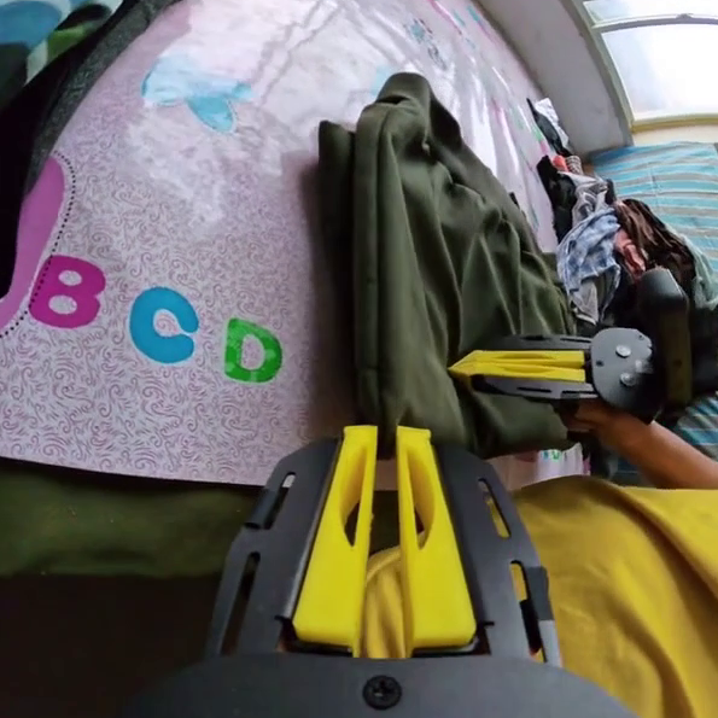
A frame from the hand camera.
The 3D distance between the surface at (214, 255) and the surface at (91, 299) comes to 9.1 cm.
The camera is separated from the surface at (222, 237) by 23.9 cm.
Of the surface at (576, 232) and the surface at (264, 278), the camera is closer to the surface at (264, 278).
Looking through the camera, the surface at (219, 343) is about 22.7 cm away.
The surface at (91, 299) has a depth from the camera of 16.8 cm.
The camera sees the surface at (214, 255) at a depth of 23.2 cm.
